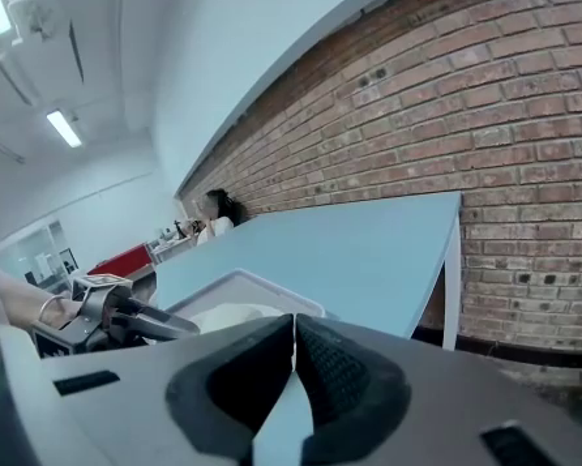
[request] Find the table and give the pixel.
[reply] x=349, y=242
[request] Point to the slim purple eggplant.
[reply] Can't see any slim purple eggplant.
